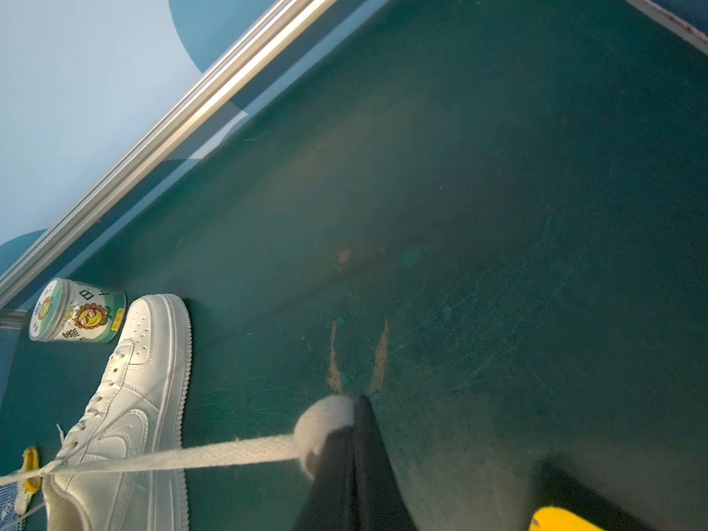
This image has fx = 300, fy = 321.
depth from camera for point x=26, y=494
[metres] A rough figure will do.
0.46m
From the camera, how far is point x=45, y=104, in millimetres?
370mm
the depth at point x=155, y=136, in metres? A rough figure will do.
0.40m
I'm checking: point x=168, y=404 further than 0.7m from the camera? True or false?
false
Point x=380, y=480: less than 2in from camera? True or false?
false
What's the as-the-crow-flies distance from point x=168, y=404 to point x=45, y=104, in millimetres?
399mm
